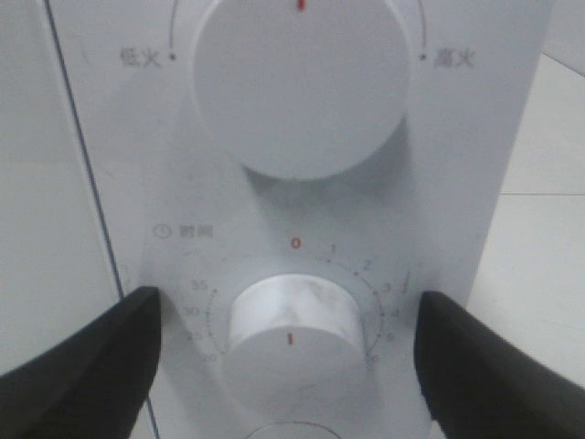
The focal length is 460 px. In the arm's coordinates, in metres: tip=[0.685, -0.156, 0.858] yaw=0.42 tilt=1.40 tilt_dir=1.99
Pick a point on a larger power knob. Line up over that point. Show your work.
Larger power knob: pixel (302, 82)
Going straight down, the gripper lands at: (293, 322)
Offset right in the picture ≈ 0.000 m
Offset up in the picture ≈ -0.013 m (measured parallel to the ground, though from here the point appears above the landing spot)
Picture right, in the arm's axes = (cos(yaw), sin(yaw)) = (cos(0.42), sin(0.42)) = (0.913, 0.408)
Picture up, in the arm's axes = (-sin(yaw), cos(yaw)) = (-0.408, 0.913)
Move = offset right * picture right + offset up * picture up = 0.000 * (0.913, 0.408) + (-0.013) * (-0.408, 0.913) = (0.005, -0.012) m
Target = tip + move = (0.685, -0.156) + (0.005, -0.012) = (0.690, -0.168) m
Length of the move = sqrt(0.005^2 + (-0.012)^2) = 0.013 m
Already lined up (within 0.02 m)? 0.013 < 0.02, so yes
